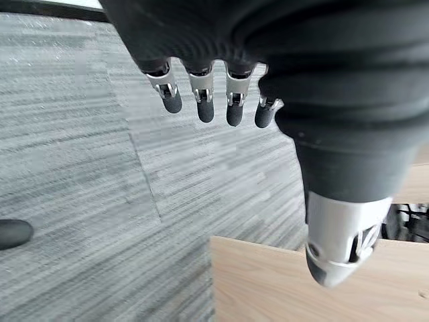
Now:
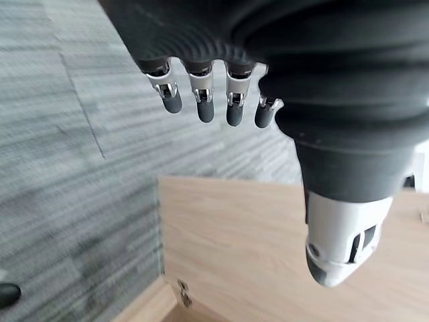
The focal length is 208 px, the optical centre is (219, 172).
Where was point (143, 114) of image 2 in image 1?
[194, 175]
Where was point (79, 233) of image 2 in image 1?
[137, 302]
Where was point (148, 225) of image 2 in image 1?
[200, 288]
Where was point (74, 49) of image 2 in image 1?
[139, 128]
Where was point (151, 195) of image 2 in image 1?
[202, 255]
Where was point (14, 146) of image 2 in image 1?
[88, 221]
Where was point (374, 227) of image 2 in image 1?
on the gripper
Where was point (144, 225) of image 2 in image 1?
[196, 289]
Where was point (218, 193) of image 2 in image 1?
[280, 263]
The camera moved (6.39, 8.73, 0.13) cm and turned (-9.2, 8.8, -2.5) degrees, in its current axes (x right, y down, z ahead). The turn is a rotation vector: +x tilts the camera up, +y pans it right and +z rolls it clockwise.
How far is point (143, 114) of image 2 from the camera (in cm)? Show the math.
Match in image 1: (194, 175)
Lens distortion: small
With the camera's turn undone = (194, 175) rotated by (9.2, -8.8, 2.5) degrees = (161, 139)
Shift in y = 139 - 114 = 25 px
Pixels from centre = 139 - 172 = -33 px
Depth = (focal length * move down - pixels from centre * move ahead) / shift = (208 * 8.73 - (-33) * 0.13) / 25 = (1815.84 - (-4.29)) / 25 = 1820.13 / 25 = 72.8 cm
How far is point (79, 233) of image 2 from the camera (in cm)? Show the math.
Match in image 1: (137, 302)
Lens distortion: small
With the camera's turn undone = (137, 302) rotated by (9.2, -8.8, 2.5) degrees = (101, 263)
Shift in y = 263 - 233 = 30 px
Pixels from centre = 263 - 172 = 91 px
Depth = (focal length * move down - pixels from centre * move ahead) / shift = (208 * 8.73 - 91 * 0.13) / 30 = (1815.84 - 11.83) / 30 = 1804.01 / 30 = 60.1 cm
